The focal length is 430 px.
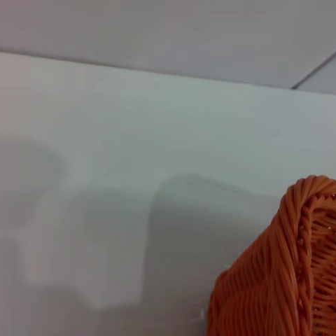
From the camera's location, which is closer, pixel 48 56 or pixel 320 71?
pixel 48 56

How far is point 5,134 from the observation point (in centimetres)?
25.4

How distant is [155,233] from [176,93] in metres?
0.117

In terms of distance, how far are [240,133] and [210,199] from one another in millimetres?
71

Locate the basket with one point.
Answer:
(312,266)

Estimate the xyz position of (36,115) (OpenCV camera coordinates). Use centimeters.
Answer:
(-8.3, -3.3, 26.8)

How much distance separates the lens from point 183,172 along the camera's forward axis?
0.301 meters

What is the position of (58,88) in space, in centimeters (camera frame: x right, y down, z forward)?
(-7.3, -5.3, 28.4)

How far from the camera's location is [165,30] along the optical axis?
0.942 ft

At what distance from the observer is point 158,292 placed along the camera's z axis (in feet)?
0.836

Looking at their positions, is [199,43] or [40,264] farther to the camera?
[199,43]

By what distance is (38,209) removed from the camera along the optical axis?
9.58 inches

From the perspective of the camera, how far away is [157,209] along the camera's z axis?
27.9 centimetres

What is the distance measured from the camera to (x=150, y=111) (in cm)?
31.1

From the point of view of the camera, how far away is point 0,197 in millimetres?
237

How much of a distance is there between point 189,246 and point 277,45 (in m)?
0.168

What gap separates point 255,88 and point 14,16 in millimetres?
207

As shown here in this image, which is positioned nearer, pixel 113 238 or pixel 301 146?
pixel 113 238
